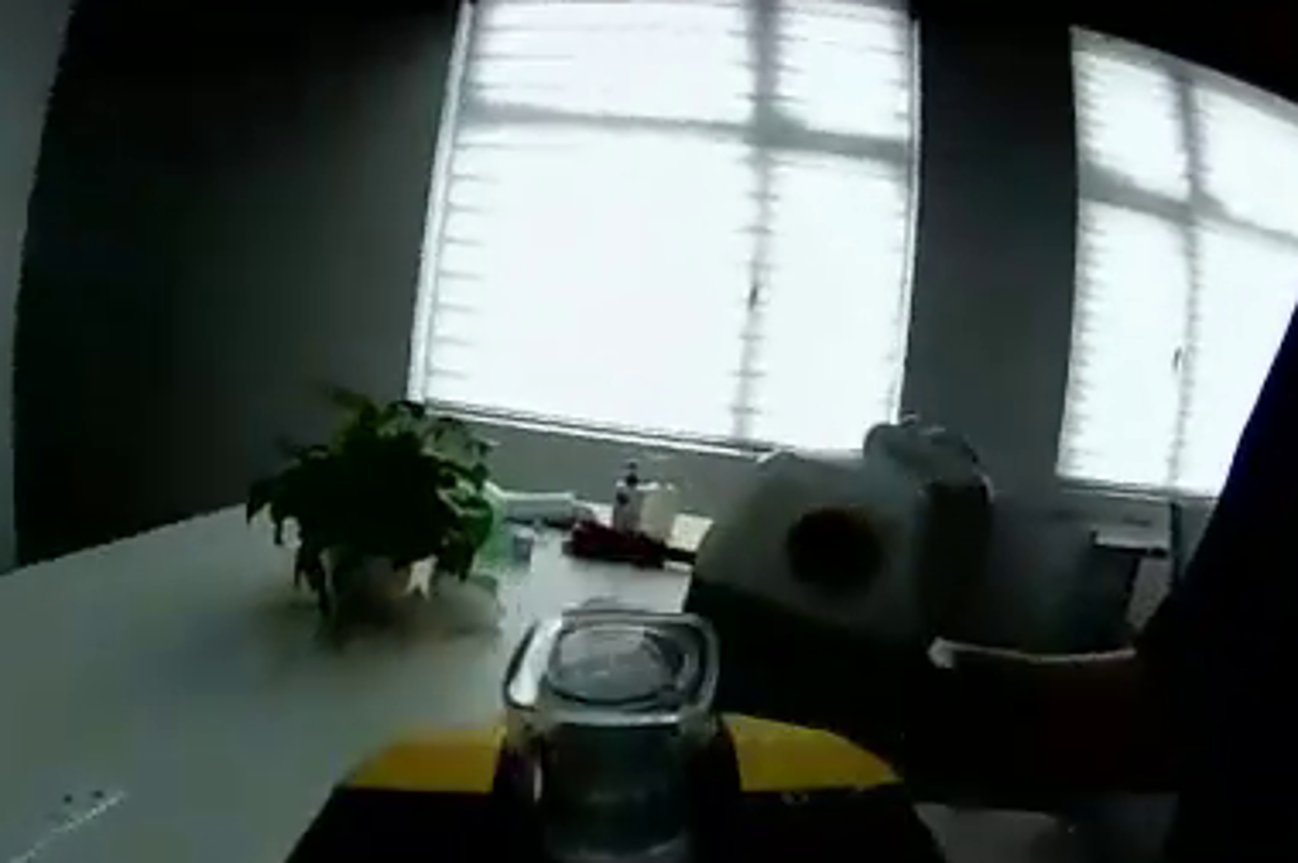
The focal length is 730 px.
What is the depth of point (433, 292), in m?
2.675
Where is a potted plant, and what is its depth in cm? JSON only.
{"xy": [381, 498], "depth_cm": 104.4}
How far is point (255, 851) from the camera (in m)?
0.504
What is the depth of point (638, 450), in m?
2.514
